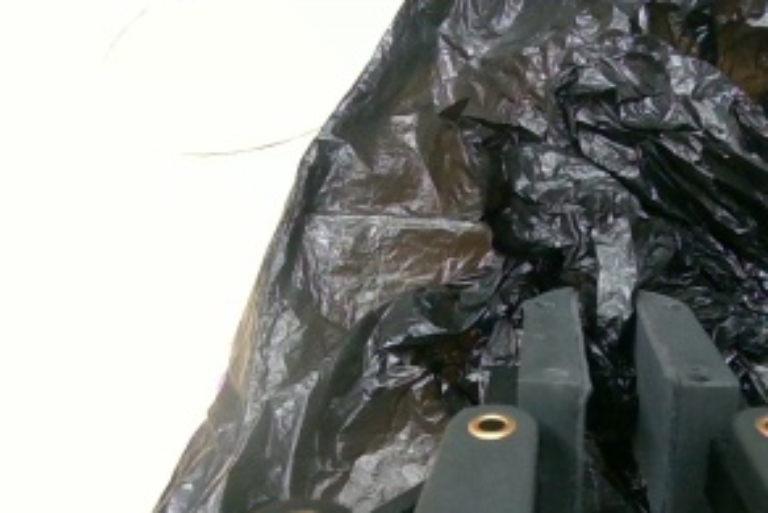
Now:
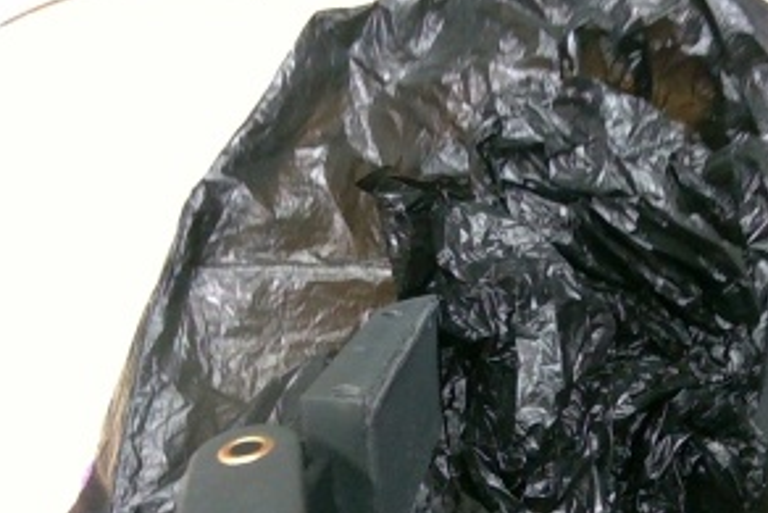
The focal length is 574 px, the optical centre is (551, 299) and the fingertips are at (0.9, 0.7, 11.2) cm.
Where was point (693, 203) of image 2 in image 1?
[752, 143]
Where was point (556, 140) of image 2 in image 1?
[626, 88]
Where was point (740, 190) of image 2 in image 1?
out of view
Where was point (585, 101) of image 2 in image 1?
[653, 58]
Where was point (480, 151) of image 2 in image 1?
[556, 97]
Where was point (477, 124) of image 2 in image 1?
[556, 75]
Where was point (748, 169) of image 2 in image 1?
out of view
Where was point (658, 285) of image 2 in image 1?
[717, 214]
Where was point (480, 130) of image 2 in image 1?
[558, 78]
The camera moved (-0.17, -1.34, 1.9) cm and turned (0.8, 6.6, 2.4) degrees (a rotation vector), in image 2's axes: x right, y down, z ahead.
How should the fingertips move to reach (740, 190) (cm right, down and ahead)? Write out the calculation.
Match in image 1: out of view, so can't triangulate
Estimated depth: about 16.7 cm
Right of the camera = (x - centre x) * depth / focal length = (740 - 551) * 16.7 / 574 = 5.5 cm
Down from the camera = (y - centre y) * depth / focal length = (190 - 299) * 16.7 / 574 = -3.2 cm
Offset = (right, down, depth) - fingertips = (5.5, -3.2, 16.7) - (0.9, 0.7, 11.2) = (4.6, -3.9, 5.5) cm
Is that point where the fingertips would close? no
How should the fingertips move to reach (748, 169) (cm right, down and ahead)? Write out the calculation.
Match in image 1: out of view, so can't triangulate
Estimated depth: about 16.9 cm
Right of the camera = (x - centre x) * depth / focal length = (748 - 551) * 16.9 / 574 = 5.8 cm
Down from the camera = (y - centre y) * depth / focal length = (169 - 299) * 16.9 / 574 = -3.8 cm
Offset = (right, down, depth) - fingertips = (5.8, -3.8, 16.9) - (0.9, 0.7, 11.2) = (4.9, -4.5, 5.7) cm
Is that point where the fingertips would close? no
